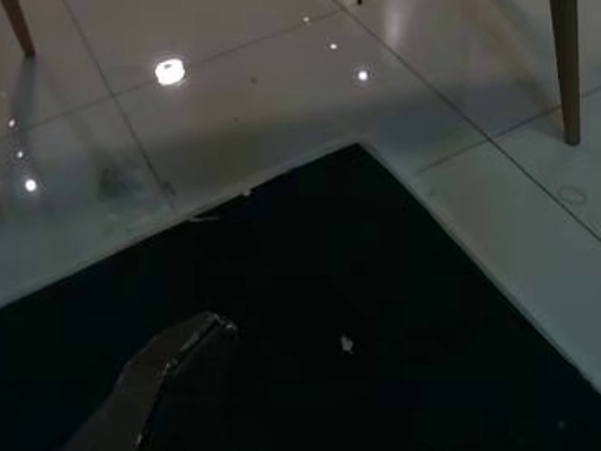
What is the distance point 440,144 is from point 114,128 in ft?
2.071

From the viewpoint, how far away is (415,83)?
1.339 m

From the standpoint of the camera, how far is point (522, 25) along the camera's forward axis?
1.419 m

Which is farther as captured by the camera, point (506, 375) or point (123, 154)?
point (123, 154)

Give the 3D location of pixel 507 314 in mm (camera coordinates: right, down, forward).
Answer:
(303, 131, 960)

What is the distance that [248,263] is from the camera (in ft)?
3.595

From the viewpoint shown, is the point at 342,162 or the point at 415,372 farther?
the point at 342,162

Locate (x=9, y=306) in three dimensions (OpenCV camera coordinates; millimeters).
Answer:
(-450, 127, 1111)

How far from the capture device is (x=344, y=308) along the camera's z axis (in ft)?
3.314

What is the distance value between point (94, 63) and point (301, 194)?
2.091 feet

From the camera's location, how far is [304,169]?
1.218 m

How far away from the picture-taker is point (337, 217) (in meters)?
1.131

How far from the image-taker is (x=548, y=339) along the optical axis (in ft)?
3.030

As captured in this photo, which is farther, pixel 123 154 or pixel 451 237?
pixel 123 154

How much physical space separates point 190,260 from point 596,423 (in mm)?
657

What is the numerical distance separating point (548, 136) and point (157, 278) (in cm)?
72.2

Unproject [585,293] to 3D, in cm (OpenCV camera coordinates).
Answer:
(42.4, 10.1, 96.3)

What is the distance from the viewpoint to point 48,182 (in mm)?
1295

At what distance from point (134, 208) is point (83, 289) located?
0.176 metres

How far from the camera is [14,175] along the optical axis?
132.0 centimetres

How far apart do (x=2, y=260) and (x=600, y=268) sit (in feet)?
3.164
